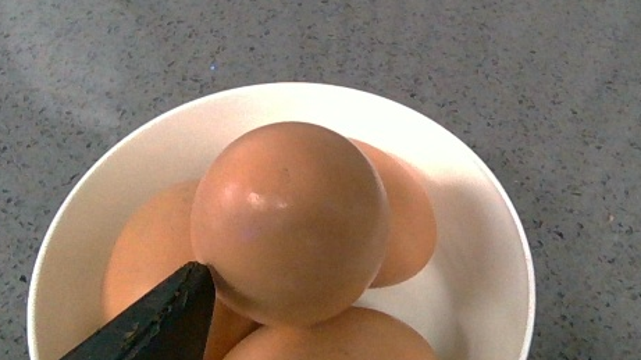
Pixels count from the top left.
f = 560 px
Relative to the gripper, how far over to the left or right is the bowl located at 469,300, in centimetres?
1.5 cm right
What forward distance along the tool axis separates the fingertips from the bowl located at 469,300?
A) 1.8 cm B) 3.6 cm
B)
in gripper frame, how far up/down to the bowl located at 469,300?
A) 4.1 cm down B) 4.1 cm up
A)
